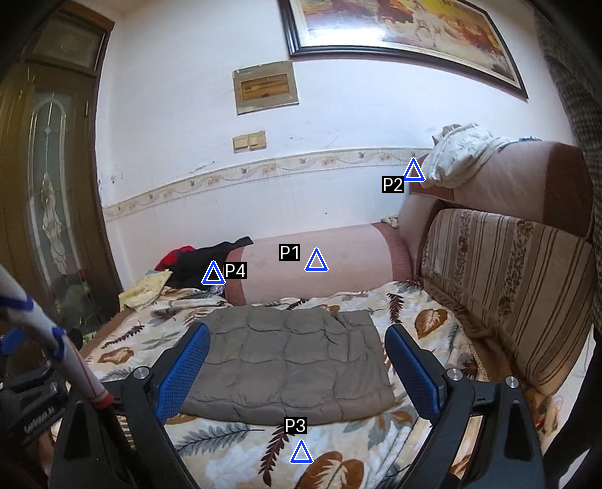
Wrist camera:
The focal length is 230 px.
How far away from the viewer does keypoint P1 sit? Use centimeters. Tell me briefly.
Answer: Keypoint P1 sits about 93.8 cm away.
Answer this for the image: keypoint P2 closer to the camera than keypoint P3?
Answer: No.
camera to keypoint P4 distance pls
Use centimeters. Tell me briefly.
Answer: 105.0 cm.
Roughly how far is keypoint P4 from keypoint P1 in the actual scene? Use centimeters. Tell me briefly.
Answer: Roughly 48.9 cm.
